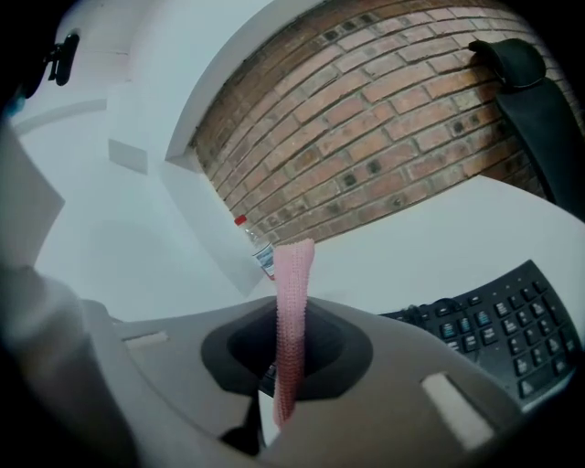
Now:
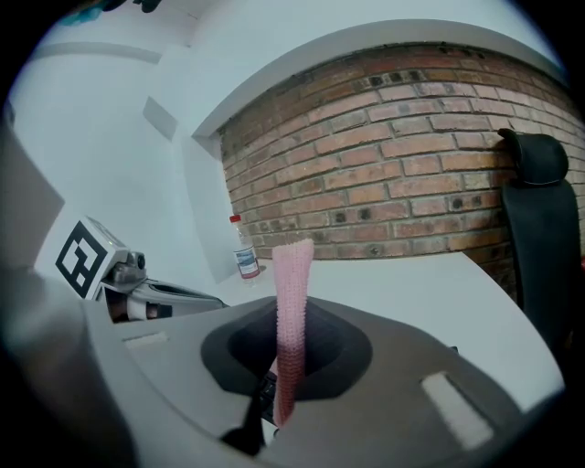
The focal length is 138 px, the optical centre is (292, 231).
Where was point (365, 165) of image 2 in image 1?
[355, 117]
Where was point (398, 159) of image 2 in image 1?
[385, 100]
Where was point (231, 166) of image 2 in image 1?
[216, 174]
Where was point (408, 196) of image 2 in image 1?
[410, 134]
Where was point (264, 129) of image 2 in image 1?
[235, 122]
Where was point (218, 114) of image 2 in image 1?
[184, 127]
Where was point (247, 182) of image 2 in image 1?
[238, 182]
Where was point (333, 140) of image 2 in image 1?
[311, 104]
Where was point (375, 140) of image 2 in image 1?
[354, 89]
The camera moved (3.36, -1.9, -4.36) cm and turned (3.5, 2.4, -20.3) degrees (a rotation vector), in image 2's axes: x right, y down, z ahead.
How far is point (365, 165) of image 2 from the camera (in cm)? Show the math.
Same point in image 1: (355, 117)
Lens distortion: too large to triangulate
Estimated depth ~ 35.7 cm
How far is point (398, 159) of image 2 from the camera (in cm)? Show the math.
Same point in image 1: (385, 100)
Lens distortion: too large to triangulate
Estimated depth ~ 30.7 cm
